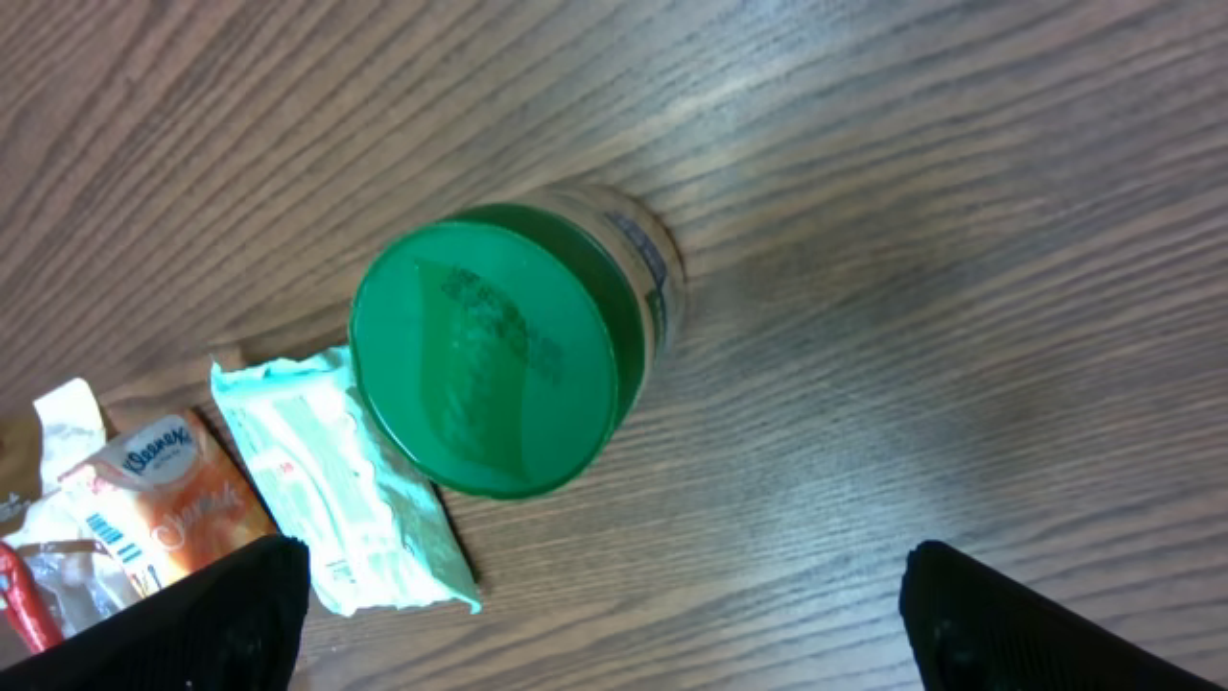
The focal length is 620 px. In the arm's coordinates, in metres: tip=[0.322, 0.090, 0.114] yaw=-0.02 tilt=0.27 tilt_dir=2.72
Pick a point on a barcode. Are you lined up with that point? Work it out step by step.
Barcode: at (129, 553)
Spot straight below the gripper: (702, 335)
Offset right in the image ≈ -0.219 m
Offset up in the image ≈ -0.096 m
Image right, in the arm's axes = (cos(yaw), sin(yaw)) = (cos(-0.02), sin(-0.02)) = (1.000, -0.020)
Image up, in the arm's axes = (-sin(yaw), cos(yaw)) = (0.020, 1.000)
Move = offset right × image right + offset up × image up = -0.219 × (1.000, -0.020) + (-0.096) × (0.020, 1.000) = (-0.221, -0.092) m
New position = tip + move = (0.322, 0.090) + (-0.221, -0.092) = (0.101, -0.002) m
Length of the move = √((-0.221)² + (-0.092)²) = 0.239 m
Lined up (within 0.02 m)? 0.239 ≥ 0.02, so no
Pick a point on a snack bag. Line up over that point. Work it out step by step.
Snack bag: at (164, 498)
Spot straight below the gripper: (702, 335)
Offset right in the image ≈ -0.210 m
Offset up in the image ≈ -0.077 m
Image right, in the arm's axes = (cos(yaw), sin(yaw)) = (cos(-0.02), sin(-0.02)) = (1.000, -0.020)
Image up, in the arm's axes = (-sin(yaw), cos(yaw)) = (0.020, 1.000)
Move = offset right × image right + offset up × image up = -0.210 × (1.000, -0.020) + (-0.077) × (0.020, 1.000) = (-0.212, -0.073) m
New position = tip + move = (0.322, 0.090) + (-0.212, -0.073) = (0.110, 0.017) m
Length of the move = √((-0.212)² + (-0.073)²) = 0.224 m
Lined up before the move (within 0.02 m)? 0.224 ≥ 0.02, so no
